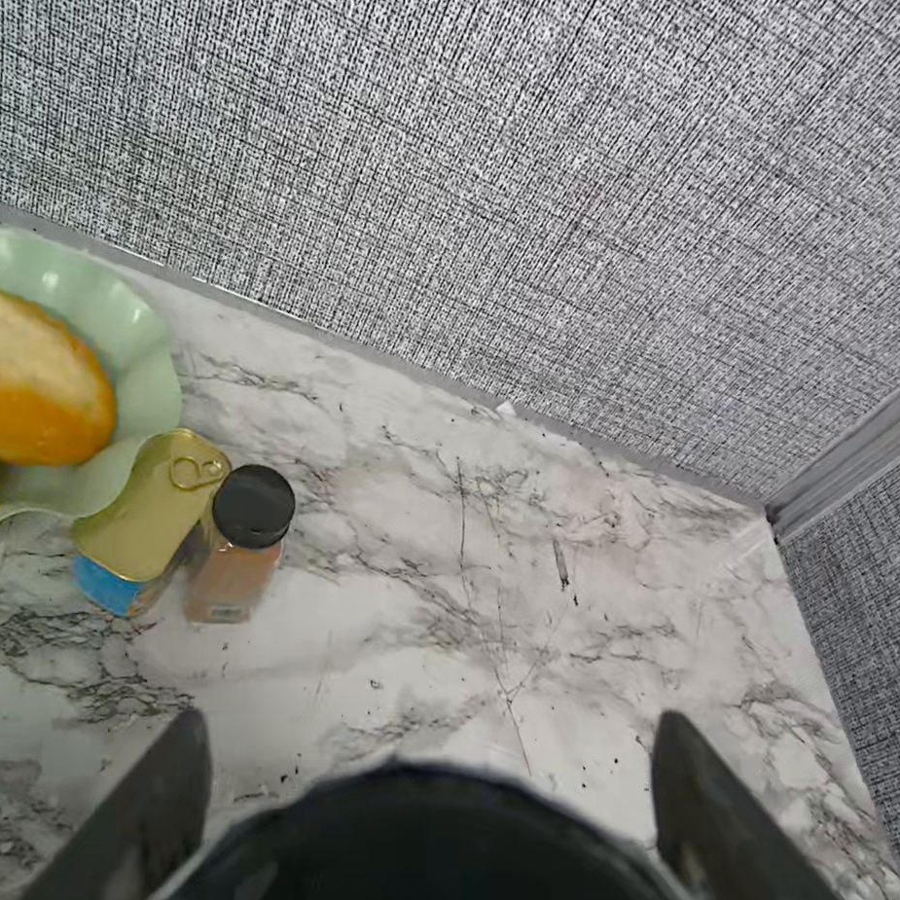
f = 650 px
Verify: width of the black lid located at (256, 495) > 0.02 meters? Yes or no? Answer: Yes.
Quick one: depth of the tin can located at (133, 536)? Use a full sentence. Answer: The camera's distance to the tin can located at (133, 536) comes out to 0.369 meters.
